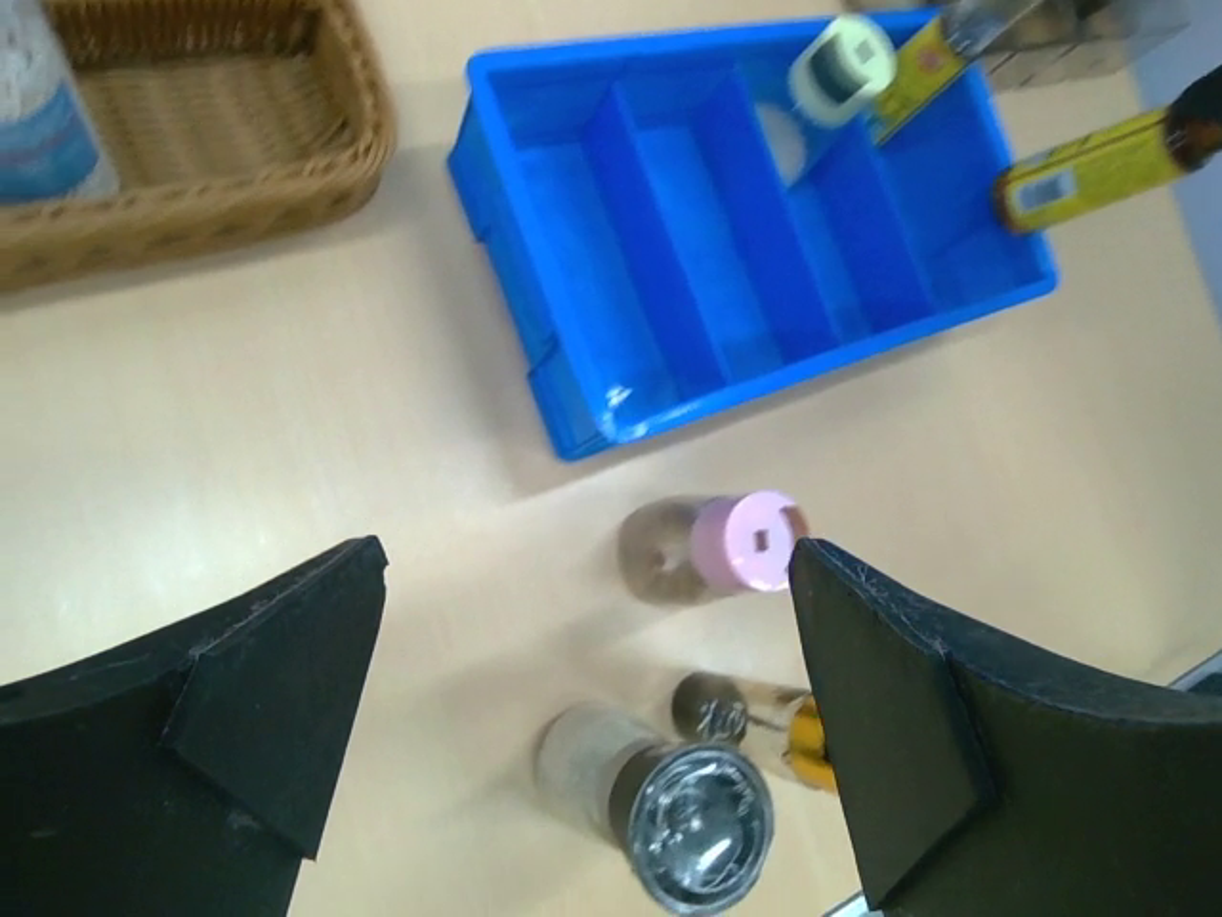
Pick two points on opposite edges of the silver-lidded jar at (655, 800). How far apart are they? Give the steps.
Actual size ≈ 5.1 cm
Endpoints: (616, 843), (709, 744)
Apparent size = sqrt((709 - 616)^2 + (843 - 744)^2) = 136 px
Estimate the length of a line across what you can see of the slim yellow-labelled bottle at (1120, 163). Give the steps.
Actual size ≈ 3.7 cm
Endpoints: (1104, 130), (1135, 194)
Apparent size = sqrt((1135 - 1104)^2 + (194 - 130)^2) = 71 px
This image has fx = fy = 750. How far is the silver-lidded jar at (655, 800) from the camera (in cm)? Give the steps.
Distance from the camera = focal length * actual size / apparent size = 750 * 5.1 / 136 = 28.1 cm
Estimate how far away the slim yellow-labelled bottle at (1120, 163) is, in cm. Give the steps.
Distance from the camera = focal length * actual size / apparent size = 750 * 3.7 / 71 = 39.1 cm
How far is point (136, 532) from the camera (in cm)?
33.7
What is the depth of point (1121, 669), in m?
0.568
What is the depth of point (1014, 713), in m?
0.068
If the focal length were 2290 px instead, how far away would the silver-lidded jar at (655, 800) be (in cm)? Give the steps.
Distance from the camera = focal length * actual size / apparent size = 2290 * 5.1 / 136 = 85.9 cm
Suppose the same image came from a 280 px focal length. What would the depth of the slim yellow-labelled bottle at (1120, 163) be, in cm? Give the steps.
Distance from the camera = focal length * actual size / apparent size = 280 * 3.7 / 71 = 14.6 cm
